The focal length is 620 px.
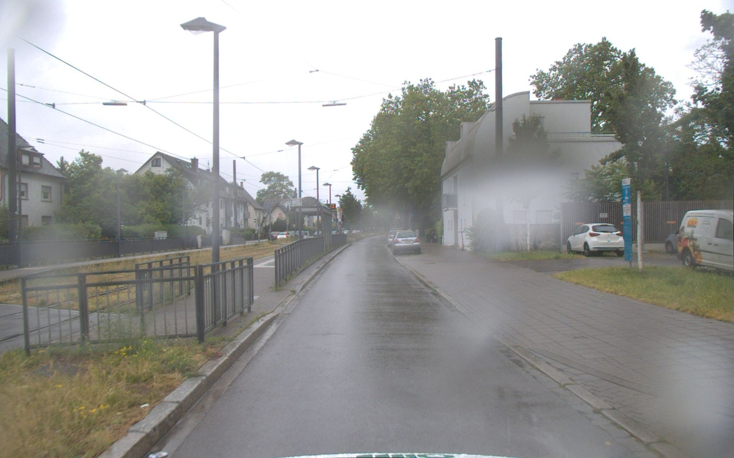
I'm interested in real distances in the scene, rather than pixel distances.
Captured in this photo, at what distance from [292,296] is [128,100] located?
2453cm

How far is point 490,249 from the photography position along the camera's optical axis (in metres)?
33.3

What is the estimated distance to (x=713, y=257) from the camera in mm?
17675

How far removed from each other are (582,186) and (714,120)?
21292mm

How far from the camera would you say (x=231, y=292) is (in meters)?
9.63

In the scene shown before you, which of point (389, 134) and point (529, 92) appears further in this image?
point (389, 134)

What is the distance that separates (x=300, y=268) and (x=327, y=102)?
15.3 m

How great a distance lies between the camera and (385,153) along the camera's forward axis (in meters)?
59.7

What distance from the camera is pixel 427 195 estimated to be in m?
60.4

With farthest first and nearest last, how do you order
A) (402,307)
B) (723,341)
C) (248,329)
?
(402,307)
(248,329)
(723,341)

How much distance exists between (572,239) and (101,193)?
46.8 m

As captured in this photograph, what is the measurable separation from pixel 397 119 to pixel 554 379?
5504 cm

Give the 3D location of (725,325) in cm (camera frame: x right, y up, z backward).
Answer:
(518, -141, -908)

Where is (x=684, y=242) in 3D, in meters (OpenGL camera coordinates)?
(9.77, -0.52, -19.35)

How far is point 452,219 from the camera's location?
49103 millimetres

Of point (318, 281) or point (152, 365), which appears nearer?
point (152, 365)

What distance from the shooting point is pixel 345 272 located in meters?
21.3

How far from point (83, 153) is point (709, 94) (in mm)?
63593

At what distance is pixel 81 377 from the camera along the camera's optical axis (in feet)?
17.2

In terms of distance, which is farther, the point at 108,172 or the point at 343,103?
the point at 108,172

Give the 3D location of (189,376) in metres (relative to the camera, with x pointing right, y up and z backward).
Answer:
(-1.76, -1.39, -5.93)

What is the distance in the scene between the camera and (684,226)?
19453 millimetres

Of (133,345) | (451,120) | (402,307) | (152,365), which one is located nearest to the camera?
(152,365)
